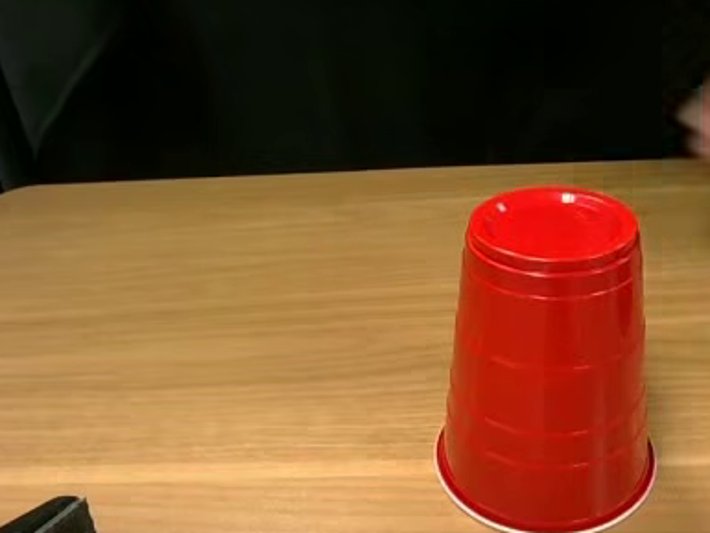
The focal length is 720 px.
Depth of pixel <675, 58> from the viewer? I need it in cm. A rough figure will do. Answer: 59 centimeters
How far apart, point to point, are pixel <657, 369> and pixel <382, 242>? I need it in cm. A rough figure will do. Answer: 21 centimeters
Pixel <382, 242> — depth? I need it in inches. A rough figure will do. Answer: 20 inches
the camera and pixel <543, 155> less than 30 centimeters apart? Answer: no
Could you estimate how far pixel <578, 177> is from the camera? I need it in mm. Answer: 567 millimeters
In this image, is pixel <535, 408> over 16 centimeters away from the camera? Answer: yes
